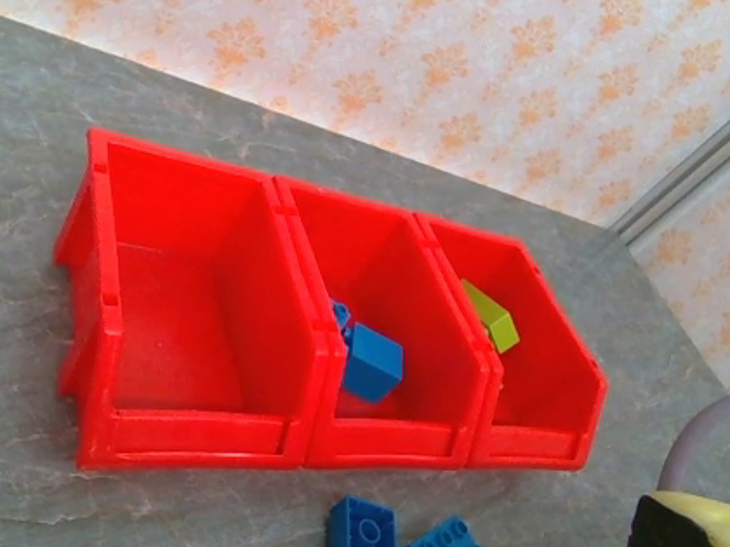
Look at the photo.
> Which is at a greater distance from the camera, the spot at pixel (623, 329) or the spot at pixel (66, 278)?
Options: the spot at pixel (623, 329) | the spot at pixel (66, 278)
the spot at pixel (623, 329)
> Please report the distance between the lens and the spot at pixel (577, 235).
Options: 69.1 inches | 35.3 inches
35.3 inches
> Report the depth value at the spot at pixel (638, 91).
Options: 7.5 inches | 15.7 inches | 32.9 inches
32.9 inches
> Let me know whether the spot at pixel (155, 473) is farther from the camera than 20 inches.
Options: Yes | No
No
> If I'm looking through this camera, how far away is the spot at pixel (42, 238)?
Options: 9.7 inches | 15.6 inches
15.6 inches
